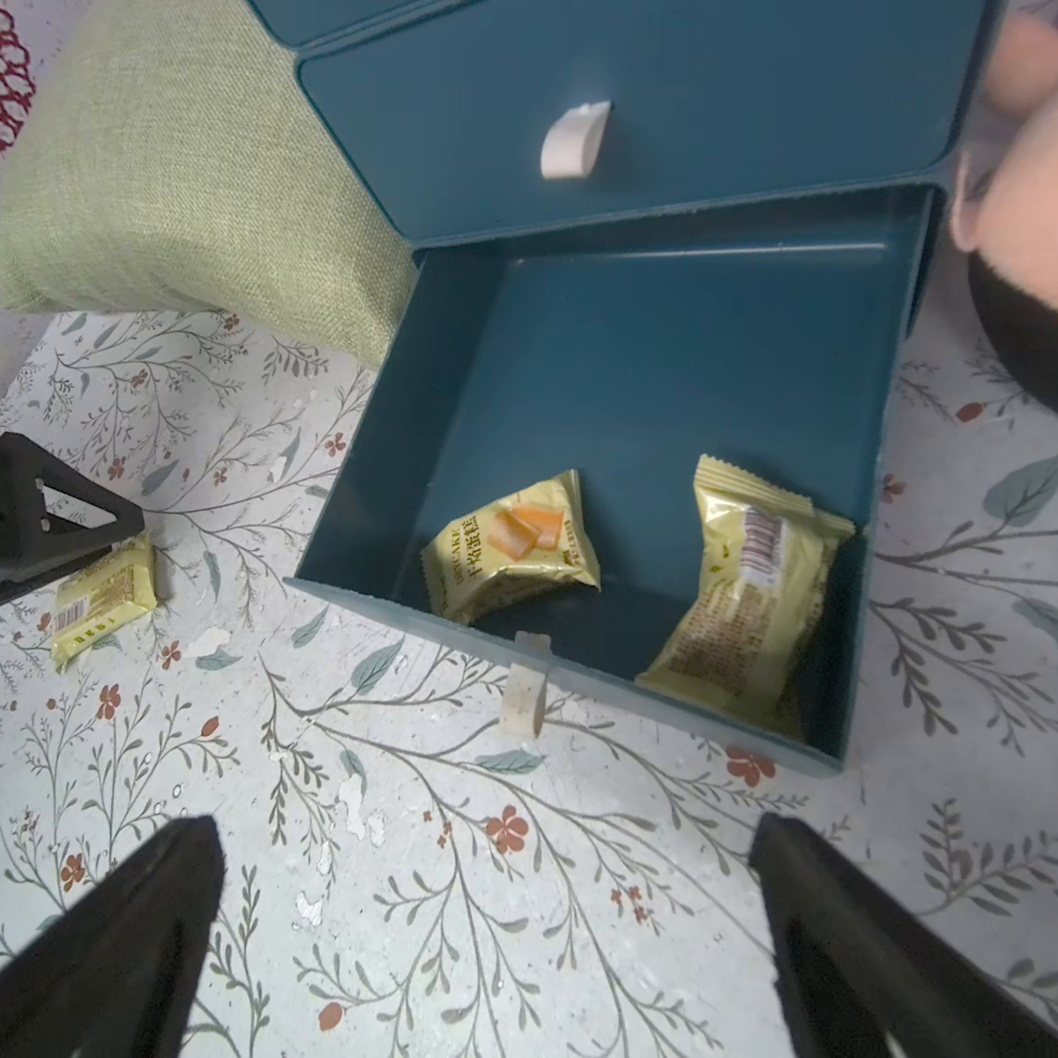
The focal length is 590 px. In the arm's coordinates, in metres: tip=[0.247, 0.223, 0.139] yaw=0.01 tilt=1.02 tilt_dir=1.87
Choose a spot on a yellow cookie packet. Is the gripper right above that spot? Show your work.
Yellow cookie packet: pixel (518, 548)
Going straight down, the gripper lands at: (650, 861)
Error right in the image ≈ -0.032 m
Error up in the image ≈ 0.099 m
Image right, in the arm's axes = (cos(yaw), sin(yaw)) = (cos(0.01), sin(0.01)) = (1.000, 0.010)
Image up, in the arm's axes = (-sin(yaw), cos(yaw)) = (-0.010, 1.000)
Move = error right × image right + error up × image up = -0.032 × (1.000, 0.010) + 0.099 × (-0.010, 1.000) = (-0.033, 0.099) m
Target = tip + move = (0.247, 0.223) + (-0.033, 0.099) = (0.214, 0.322) m
Length of the move = √((-0.033)² + 0.099²) = 0.104 m
Lined up (within 0.02 m)? 0.104 ≥ 0.02, so no
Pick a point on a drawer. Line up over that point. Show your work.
Drawer: pixel (765, 100)
Going straight down, the gripper lands at: (650, 861)
Error right in the image ≈ 0.074 m
Error up in the image ≈ 0.168 m
Image right, in the arm's axes = (cos(yaw), sin(yaw)) = (cos(0.01), sin(0.01)) = (1.000, 0.010)
Image up, in the arm's axes = (-sin(yaw), cos(yaw)) = (-0.010, 1.000)
Move = error right × image right + error up × image up = 0.074 × (1.000, 0.010) + 0.168 × (-0.010, 1.000) = (0.072, 0.169) m
Target = tip + move = (0.247, 0.223) + (0.072, 0.169) = (0.319, 0.392) m
Length of the move = √(0.072² + 0.169²) = 0.184 m
Already lined up (within 0.02 m)? 0.184 ≥ 0.02, so no
